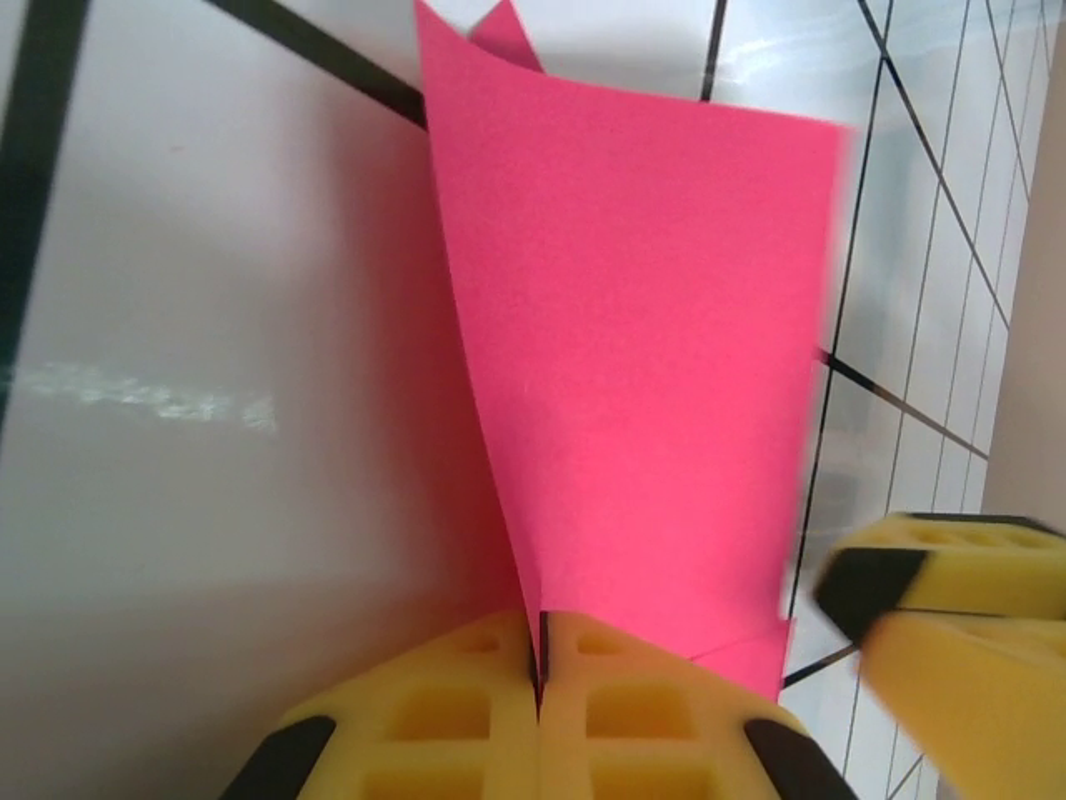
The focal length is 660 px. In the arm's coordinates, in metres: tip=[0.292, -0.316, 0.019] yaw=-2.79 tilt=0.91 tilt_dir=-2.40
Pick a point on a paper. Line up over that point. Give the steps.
Paper: at (638, 237)
Going straight down, the gripper lands at: (492, 623)
Gap right in the picture ≈ 0.028 m
Gap up in the picture ≈ 0.059 m
Picture right, in the arm's axes = (cos(yaw), sin(yaw)) = (cos(-2.79), sin(-2.79)) = (-0.939, -0.344)
Picture up, in the arm's axes = (-sin(yaw), cos(yaw)) = (0.344, -0.939)
Move = gap right · picture right + gap up · picture up = 0.028 · (-0.939, -0.344) + 0.059 · (0.344, -0.939) = (-0.006, -0.065) m
Target = tip + move = (0.292, -0.316) + (-0.006, -0.065) = (0.286, -0.381) m
Length of the move = √((-0.006)² + (-0.065)²) = 0.065 m
Lined up before moving (within 0.02 m)? 0.065 ≥ 0.02, so no
